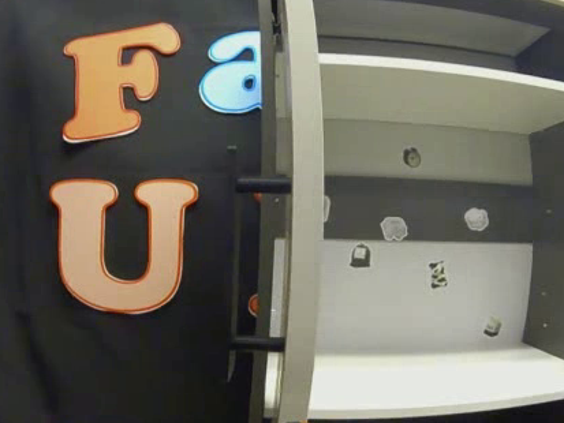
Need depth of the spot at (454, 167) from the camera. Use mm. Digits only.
744
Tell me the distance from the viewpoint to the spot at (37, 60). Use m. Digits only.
0.983
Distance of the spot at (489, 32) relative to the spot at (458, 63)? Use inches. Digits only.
4.4
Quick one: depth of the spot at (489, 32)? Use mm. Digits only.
682
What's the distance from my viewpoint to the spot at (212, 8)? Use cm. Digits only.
106.3
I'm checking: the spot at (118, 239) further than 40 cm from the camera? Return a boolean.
True
